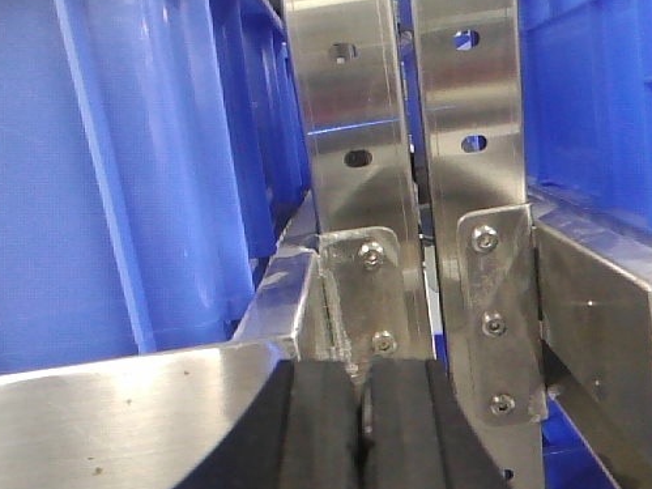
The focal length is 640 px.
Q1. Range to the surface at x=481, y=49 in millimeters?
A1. That's 285mm.

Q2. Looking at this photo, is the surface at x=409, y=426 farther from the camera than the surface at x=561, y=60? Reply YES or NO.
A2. NO

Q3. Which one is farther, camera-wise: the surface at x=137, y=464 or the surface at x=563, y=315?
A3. The surface at x=563, y=315, it's more distant.

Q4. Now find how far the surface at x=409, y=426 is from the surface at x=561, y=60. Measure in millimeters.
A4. About 397mm, straight-line.

